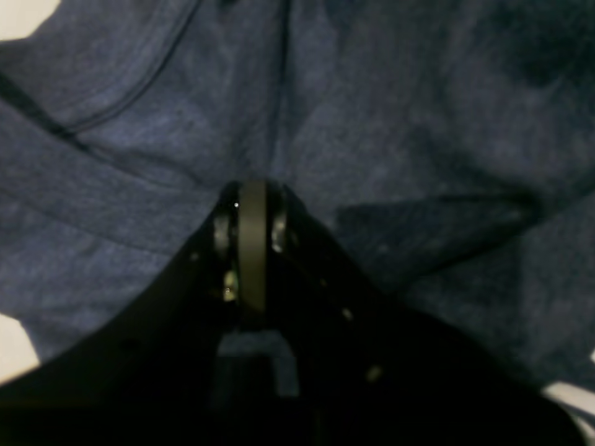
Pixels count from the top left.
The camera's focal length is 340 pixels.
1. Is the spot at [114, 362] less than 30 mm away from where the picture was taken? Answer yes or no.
No
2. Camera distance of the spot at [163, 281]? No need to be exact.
7 cm
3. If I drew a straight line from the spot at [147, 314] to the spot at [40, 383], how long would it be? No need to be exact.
2 cm
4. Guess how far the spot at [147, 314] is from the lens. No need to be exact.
6 cm
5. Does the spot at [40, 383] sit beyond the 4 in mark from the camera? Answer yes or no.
No
